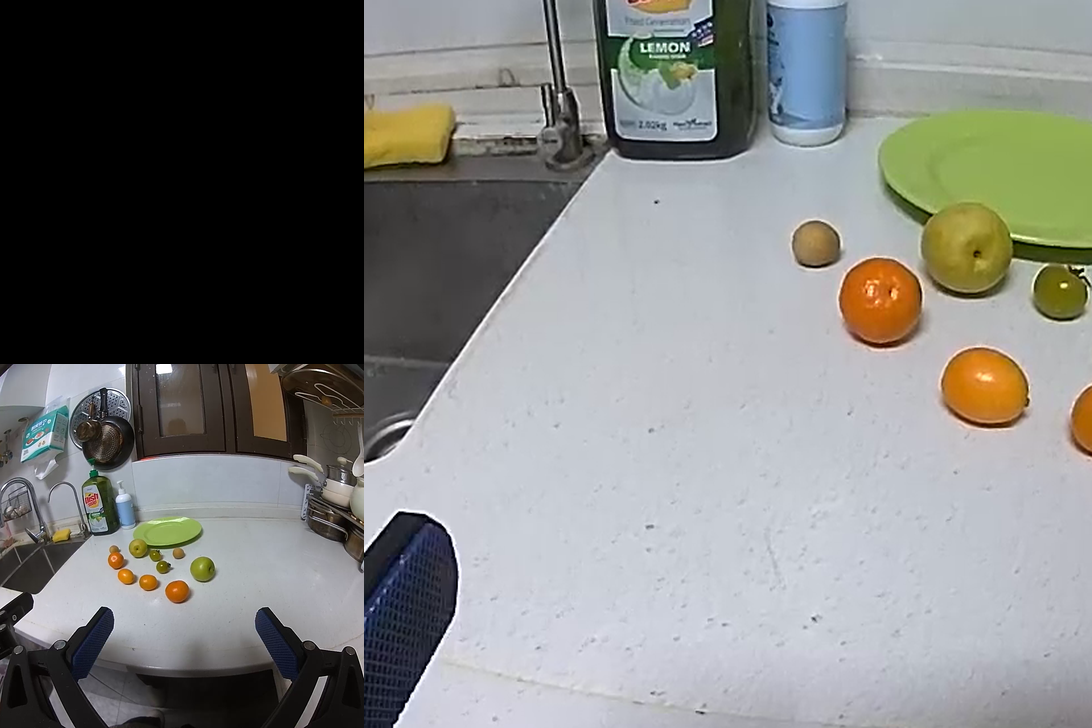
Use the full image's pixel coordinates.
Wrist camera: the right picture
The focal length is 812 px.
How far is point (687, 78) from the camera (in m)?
0.563
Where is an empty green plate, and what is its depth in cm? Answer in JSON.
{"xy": [1035, 176], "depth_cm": 56.7}
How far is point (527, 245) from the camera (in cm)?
65.1
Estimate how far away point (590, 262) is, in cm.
47.8
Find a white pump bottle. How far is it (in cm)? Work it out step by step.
Pixel: (808, 35)
Endpoints: (764, 24), (846, 22)
Apparent size = sqrt((846 - 764)^2 + (24 - 22)^2) = 82 px
True size: about 6.1 cm
Depth = focal length * true size / apparent size = 812 * 6.1 / 82 = 60.4 cm
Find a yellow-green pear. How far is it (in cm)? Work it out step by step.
Pixel: (967, 248)
Endpoints: (967, 202), (967, 296)
Apparent size = 296 - 202 = 94 px
True size: about 5.0 cm
Depth = focal length * true size / apparent size = 812 * 5.0 / 94 = 43.2 cm
